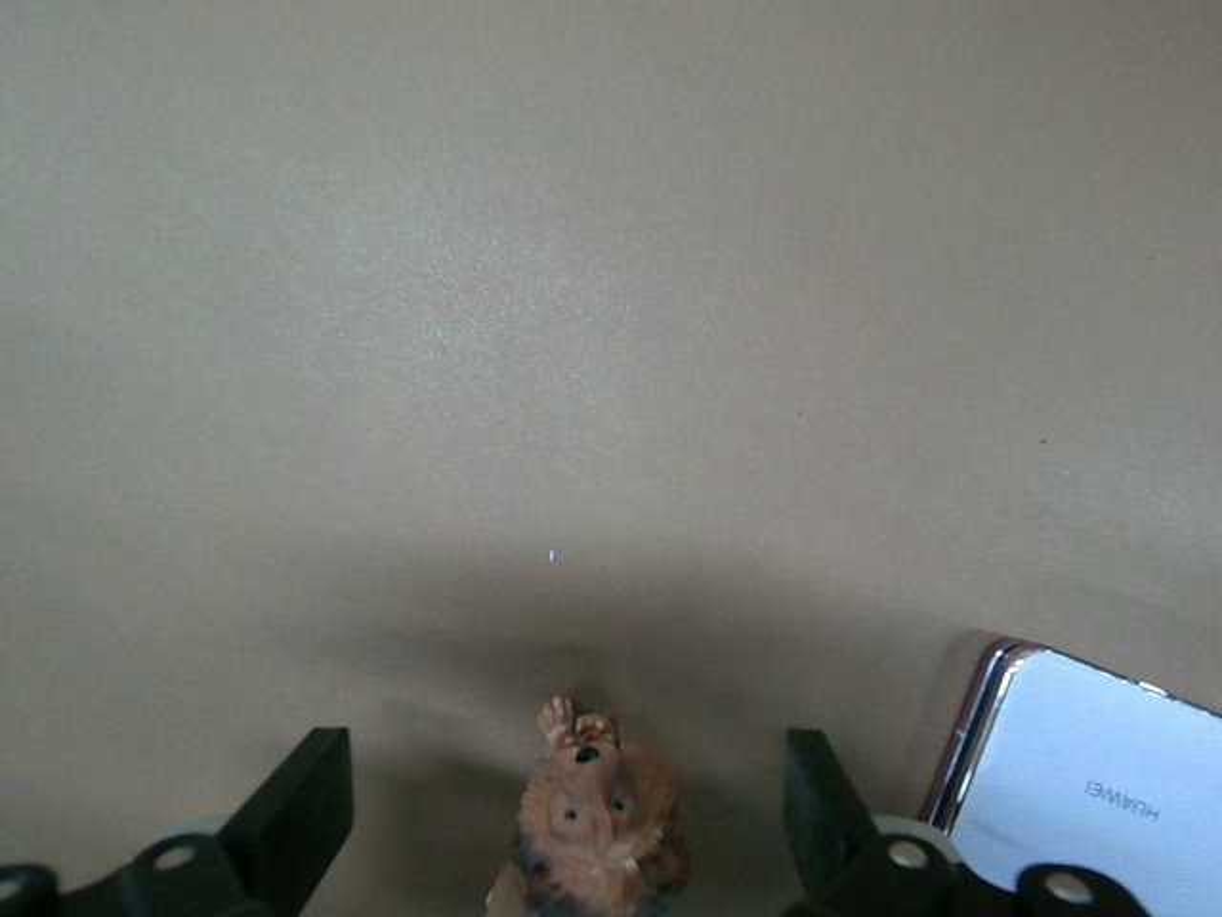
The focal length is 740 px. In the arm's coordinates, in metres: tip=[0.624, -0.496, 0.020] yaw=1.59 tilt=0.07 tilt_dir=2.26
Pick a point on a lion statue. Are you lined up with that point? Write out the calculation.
Lion statue: at (583, 812)
Where the gripper would land: (570, 746)
Gap right in the picture: about 0.003 m
Gap up in the picture: about 0.006 m, ignoring height (the point only appears below the landing spot because of the viewpoint)
Picture right, in the arm's axes = (cos(yaw), sin(yaw)) = (cos(1.59), sin(1.59)) = (-0.019, 1.000)
Picture up, in the arm's axes = (-sin(yaw), cos(yaw)) = (-1.000, -0.019)
Move = gap right * picture right + gap up * picture up = 0.003 * (-0.019, 1.000) + 0.006 * (-1.000, -0.019) = (-0.006, 0.003) m
New position = tip + move = (0.624, -0.496) + (-0.006, 0.003) = (0.618, -0.493) m
Distance to move = sqrt((-0.006)^2 + 0.003^2) = 0.007 m
Lined up (within 0.02 m)? 0.007 < 0.02, so yes
